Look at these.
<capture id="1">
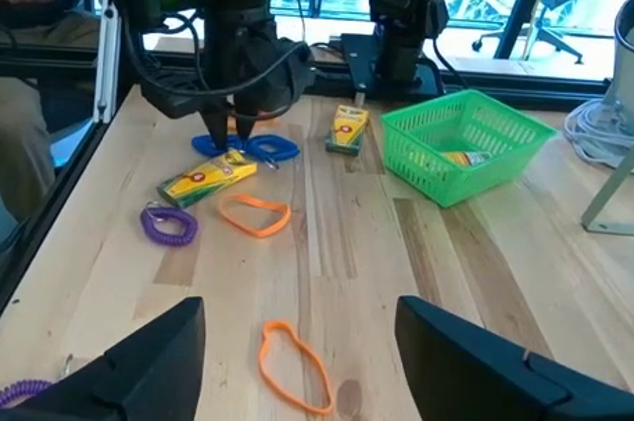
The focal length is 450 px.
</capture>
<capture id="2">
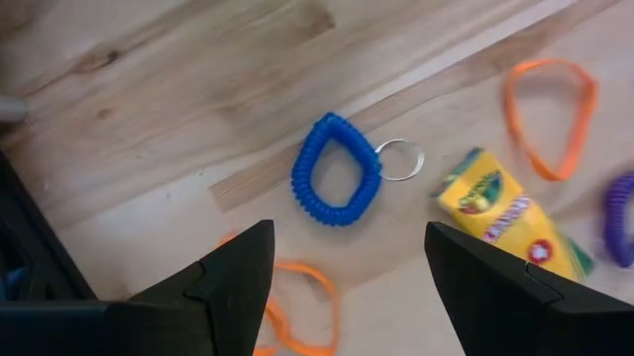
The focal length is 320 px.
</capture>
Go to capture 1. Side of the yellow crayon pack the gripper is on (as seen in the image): right
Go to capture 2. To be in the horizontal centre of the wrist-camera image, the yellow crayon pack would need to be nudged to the left.
